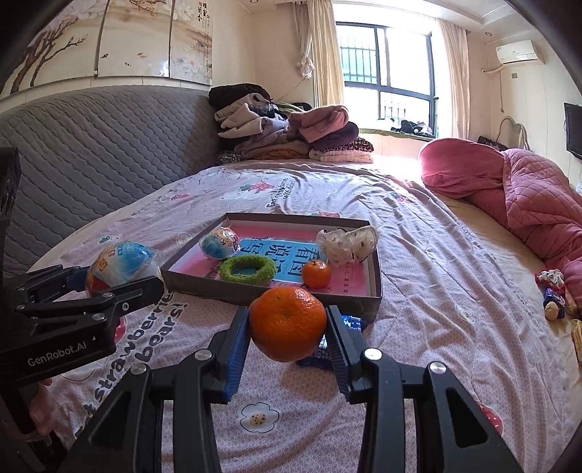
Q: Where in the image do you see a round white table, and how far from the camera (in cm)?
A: not in frame
Q: Tell me the depth offset from pixel 276,328 to pixel 352,91. Report lengths in cm. Just the number.
A: 248.7
Q: I'd like the distance from the camera to the orange mandarin near 287,323. Report lengths in cm. Just the number.
A: 9.7
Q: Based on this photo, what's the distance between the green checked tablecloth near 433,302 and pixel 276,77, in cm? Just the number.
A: not in frame
